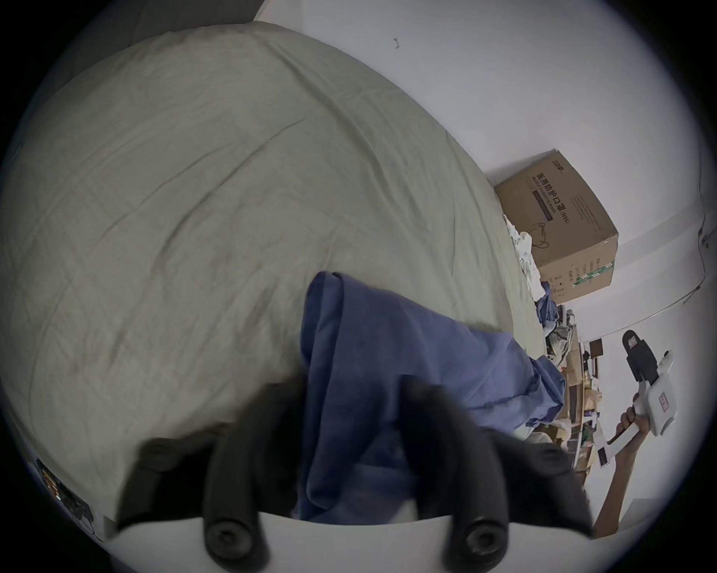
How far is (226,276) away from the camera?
0.327 ft

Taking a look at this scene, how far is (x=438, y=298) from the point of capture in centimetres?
20.8

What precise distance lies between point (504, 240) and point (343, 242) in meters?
0.638

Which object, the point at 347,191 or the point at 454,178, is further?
the point at 454,178

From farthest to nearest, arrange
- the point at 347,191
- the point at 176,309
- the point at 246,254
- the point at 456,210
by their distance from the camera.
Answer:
the point at 456,210, the point at 347,191, the point at 246,254, the point at 176,309

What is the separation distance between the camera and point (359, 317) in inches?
4.93

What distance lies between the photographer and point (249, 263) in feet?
0.361

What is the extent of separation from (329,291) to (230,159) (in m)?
0.123

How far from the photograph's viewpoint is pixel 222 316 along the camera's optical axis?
9.3 cm

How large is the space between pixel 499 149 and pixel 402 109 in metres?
0.773

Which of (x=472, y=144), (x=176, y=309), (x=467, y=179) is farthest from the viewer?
(x=472, y=144)

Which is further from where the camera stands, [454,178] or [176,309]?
[454,178]

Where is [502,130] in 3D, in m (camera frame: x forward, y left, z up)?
(0.696, -0.718, 0.786)

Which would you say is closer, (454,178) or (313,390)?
(313,390)

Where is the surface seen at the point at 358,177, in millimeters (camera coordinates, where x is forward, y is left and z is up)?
(194, 0, 110)

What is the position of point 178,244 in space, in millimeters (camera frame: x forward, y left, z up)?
(87, 98, 23)

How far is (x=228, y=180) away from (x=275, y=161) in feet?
0.149

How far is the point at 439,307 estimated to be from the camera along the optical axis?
20.4 centimetres

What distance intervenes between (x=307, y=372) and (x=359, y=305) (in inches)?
1.96

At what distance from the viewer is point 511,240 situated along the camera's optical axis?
0.681 meters

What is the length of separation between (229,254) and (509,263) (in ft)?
2.107

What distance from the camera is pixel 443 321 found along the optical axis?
168mm

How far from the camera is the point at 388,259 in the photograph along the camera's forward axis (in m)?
0.181
